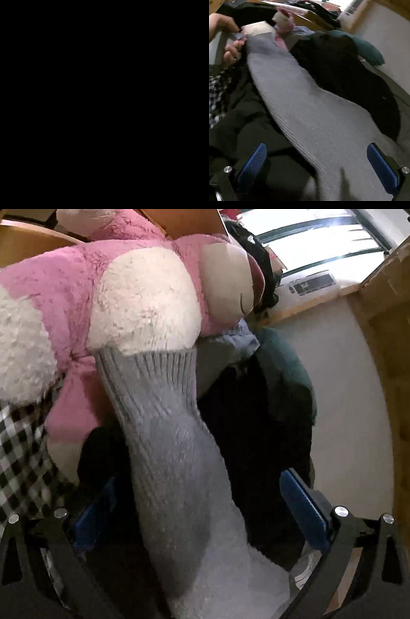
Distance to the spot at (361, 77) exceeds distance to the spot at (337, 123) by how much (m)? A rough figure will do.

The gap is 0.19 m.

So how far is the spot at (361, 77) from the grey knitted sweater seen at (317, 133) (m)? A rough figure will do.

Around 0.31 m, point to point.

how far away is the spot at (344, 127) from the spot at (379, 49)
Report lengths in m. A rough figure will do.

About 1.07 m, straight-line.

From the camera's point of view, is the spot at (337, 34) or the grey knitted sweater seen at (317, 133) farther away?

The spot at (337, 34), by depth.

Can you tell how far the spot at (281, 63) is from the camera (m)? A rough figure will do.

Roughly 0.27 m from the viewpoint.

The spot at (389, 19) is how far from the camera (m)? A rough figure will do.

It's roughly 0.79 m from the lens.

